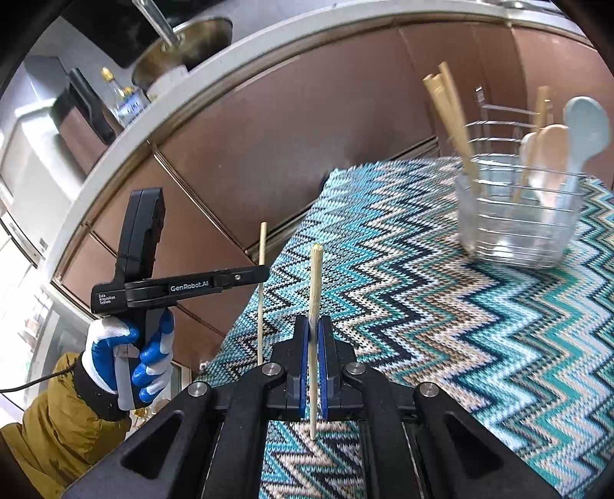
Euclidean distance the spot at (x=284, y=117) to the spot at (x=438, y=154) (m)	0.420
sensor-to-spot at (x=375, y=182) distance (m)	0.400
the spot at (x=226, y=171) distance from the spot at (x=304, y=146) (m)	0.161
